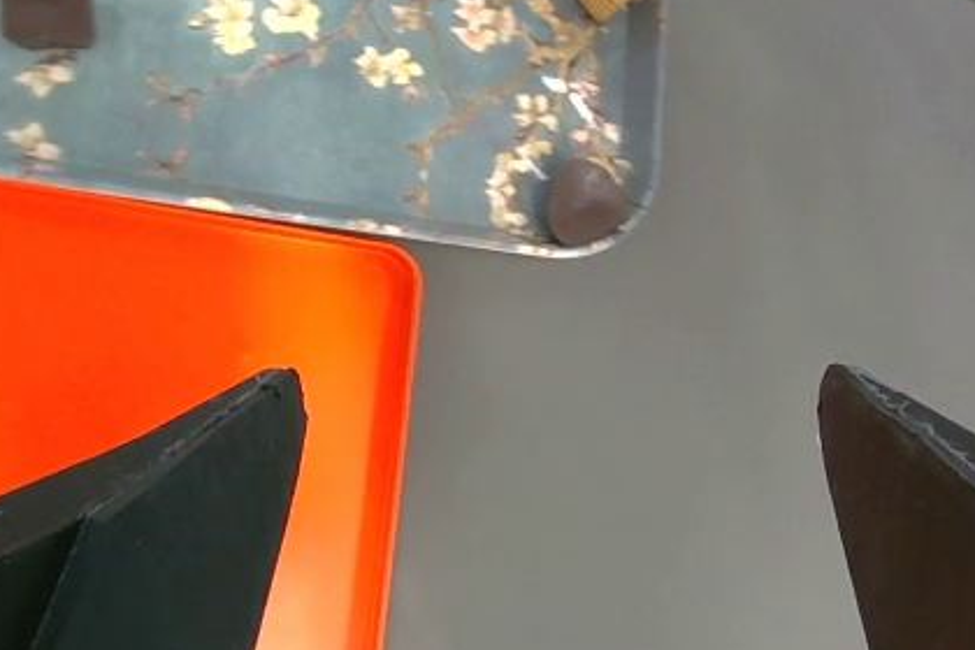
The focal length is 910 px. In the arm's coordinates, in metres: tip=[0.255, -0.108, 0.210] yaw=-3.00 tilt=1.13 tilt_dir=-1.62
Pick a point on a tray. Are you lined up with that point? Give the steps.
Tray: at (337, 49)
Going straight down, the gripper lands at: (367, 435)
Offset right in the image ≈ -0.019 m
Offset up in the image ≈ 0.141 m
Image right, in the arm's axes = (cos(yaw), sin(yaw)) = (cos(-3.00), sin(-3.00)) = (-0.990, -0.141)
Image up, in the arm's axes = (-sin(yaw), cos(yaw)) = (0.141, -0.990)
Move = offset right × image right + offset up × image up = -0.019 × (-0.990, -0.141) + 0.141 × (0.141, -0.990) = (0.039, -0.137) m
Goal = tip + move = (0.255, -0.108) + (0.039, -0.137) = (0.294, -0.245) m
Distance to move = √(0.039² + (-0.137)²) = 0.142 m
Lined up (within 0.02 m)? 0.142 ≥ 0.02, so no
